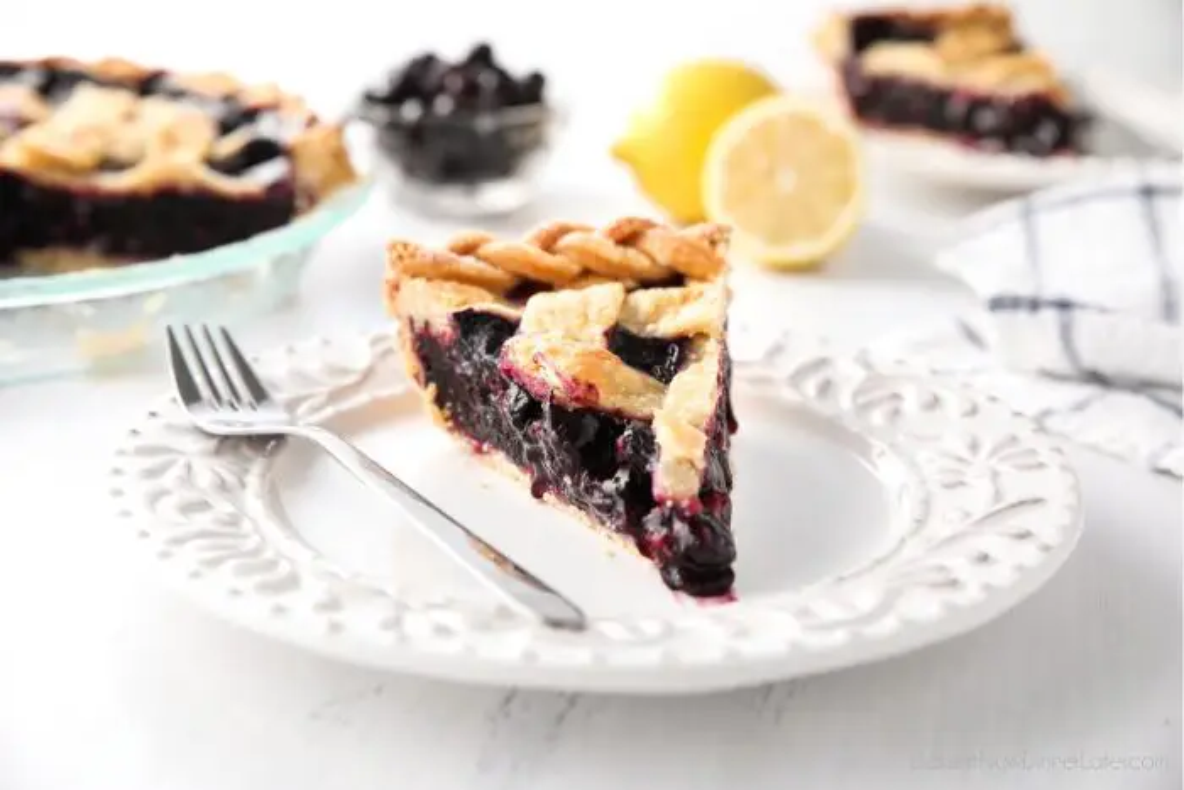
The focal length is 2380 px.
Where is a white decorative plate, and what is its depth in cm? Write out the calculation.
Position in the image: (809, 532)
Opposite edges: (132, 532), (1079, 525)
Size in the image = sqrt((1079 - 132)^2 + (532 - 525)^2) = 947 px
Actual size ≈ 24.5 cm
Depth = focal length * actual size / size in the image = 2380 * 24.5 / 947 = 61.6 cm
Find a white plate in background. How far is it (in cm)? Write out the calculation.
Position in the image: (997, 171)
Opposite edges: (875, 161), (1176, 124)
Size in the image = sqrt((1176 - 875)^2 + (161 - 124)^2) = 303 px
Actual size ≈ 12.7 cm
Depth = focal length * actual size / size in the image = 2380 * 12.7 / 303 = 99.8 cm
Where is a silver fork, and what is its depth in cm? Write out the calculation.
Position in the image: (266, 416)
Opposite edges: (168, 342), (584, 626)
Size in the image = sqrt((584 - 168)^2 + (626 - 342)^2) = 504 px
Actual size ≈ 14.0 cm
Depth = focal length * actual size / size in the image = 2380 * 14.0 / 504 = 66.1 cm
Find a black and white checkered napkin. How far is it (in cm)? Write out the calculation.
Position in the image: (1078, 313)
Opposite edges: (1044, 192), (1118, 455)
Size in the image = sqrt((1118 - 1044)^2 + (455 - 192)^2) = 273 px
Actual size ≈ 8.8 cm
Depth = focal length * actual size / size in the image = 2380 * 8.8 / 273 = 76.7 cm
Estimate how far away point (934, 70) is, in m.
1.069
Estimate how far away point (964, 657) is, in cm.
59.3
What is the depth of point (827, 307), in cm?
85.4
